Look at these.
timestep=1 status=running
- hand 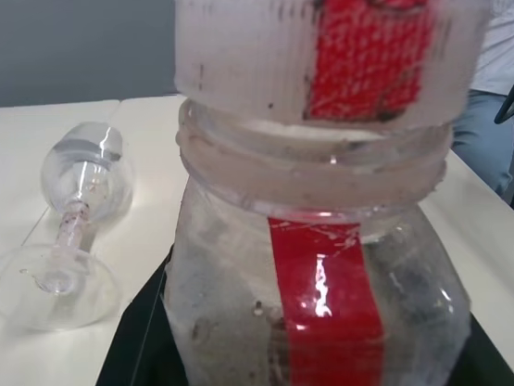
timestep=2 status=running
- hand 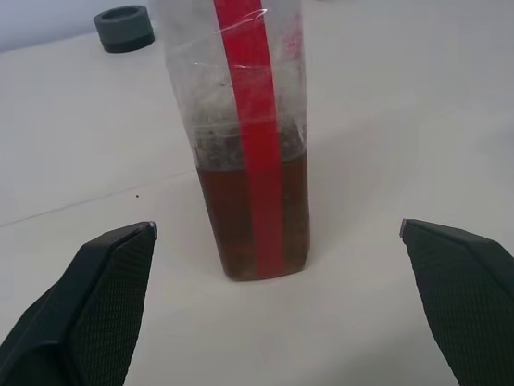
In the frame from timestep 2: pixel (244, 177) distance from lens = 6 inches
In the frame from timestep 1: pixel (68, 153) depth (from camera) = 11 inches
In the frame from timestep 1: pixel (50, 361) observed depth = 8 inches
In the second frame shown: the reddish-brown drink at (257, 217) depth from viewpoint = 6 inches
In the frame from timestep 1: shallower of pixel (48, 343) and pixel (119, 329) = pixel (119, 329)
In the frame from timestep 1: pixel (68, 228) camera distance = 10 inches
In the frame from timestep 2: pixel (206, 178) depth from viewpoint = 6 inches
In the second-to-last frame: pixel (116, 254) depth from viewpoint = 11 inches
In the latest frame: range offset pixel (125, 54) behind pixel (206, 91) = 12 inches
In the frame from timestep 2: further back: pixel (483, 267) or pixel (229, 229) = pixel (229, 229)
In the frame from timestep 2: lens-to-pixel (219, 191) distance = 6 inches
